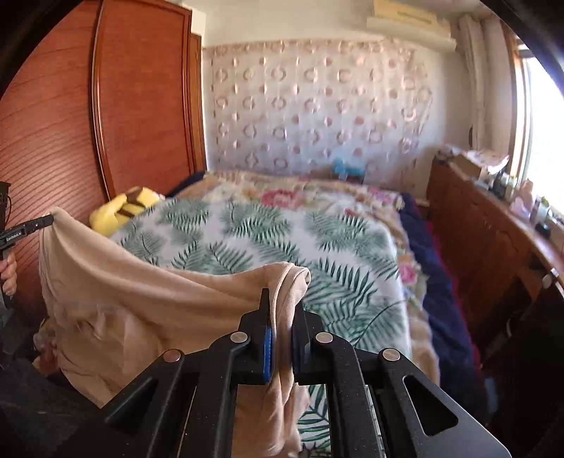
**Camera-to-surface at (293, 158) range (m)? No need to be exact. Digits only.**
2.1

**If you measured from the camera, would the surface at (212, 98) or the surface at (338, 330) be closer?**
surface at (338, 330)

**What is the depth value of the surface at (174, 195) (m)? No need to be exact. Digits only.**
1.2

